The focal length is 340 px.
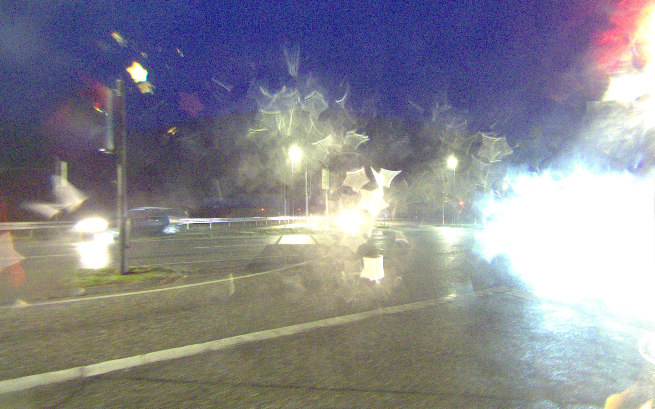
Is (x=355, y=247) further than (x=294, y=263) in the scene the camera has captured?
Yes

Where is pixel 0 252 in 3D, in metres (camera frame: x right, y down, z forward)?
(-9.20, 1.23, 9.38)

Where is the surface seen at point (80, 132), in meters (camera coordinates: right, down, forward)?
(-4.53, -1.30, 6.10)

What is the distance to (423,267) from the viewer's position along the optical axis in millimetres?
7873

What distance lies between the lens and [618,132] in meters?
16.7

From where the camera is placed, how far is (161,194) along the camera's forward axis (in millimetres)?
25466

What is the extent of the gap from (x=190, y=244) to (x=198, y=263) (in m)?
3.74

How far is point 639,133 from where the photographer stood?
16.2 meters

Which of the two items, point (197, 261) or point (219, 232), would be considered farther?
point (219, 232)

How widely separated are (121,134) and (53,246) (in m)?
6.89

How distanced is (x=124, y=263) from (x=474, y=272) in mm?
7941

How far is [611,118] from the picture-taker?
55.3 ft

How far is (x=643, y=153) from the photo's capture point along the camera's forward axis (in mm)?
16155

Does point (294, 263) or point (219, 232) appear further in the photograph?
point (219, 232)

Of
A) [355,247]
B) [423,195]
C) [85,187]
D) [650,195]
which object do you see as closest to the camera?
[355,247]

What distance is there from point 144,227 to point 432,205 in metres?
27.7

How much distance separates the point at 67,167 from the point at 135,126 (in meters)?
13.2

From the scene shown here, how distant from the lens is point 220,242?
39.7 feet

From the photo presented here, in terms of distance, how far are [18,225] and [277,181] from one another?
11.9 m

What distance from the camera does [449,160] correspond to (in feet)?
114

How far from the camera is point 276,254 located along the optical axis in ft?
31.0

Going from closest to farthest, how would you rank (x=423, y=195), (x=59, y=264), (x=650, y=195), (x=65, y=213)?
(x=59, y=264)
(x=650, y=195)
(x=65, y=213)
(x=423, y=195)

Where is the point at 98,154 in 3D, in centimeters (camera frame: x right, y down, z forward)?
(-439, -95, 637)
